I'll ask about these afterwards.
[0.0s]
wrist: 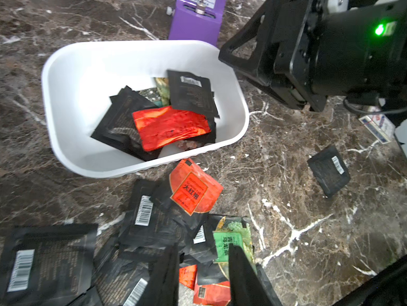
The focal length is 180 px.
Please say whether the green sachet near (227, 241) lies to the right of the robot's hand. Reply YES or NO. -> YES
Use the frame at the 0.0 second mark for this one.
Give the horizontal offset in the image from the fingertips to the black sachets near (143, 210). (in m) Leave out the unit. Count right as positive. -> -0.08
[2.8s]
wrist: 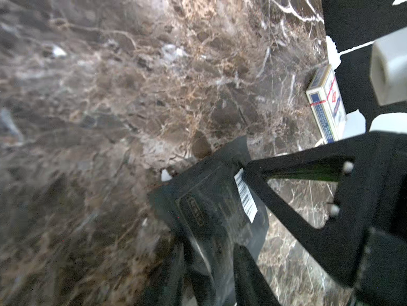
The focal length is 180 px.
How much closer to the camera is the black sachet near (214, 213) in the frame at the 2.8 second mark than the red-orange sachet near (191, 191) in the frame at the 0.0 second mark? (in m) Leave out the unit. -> 0.15
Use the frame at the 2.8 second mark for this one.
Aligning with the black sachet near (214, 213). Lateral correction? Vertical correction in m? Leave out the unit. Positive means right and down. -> +0.00, -0.01
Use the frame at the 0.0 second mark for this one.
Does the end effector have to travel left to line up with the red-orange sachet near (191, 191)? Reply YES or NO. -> YES
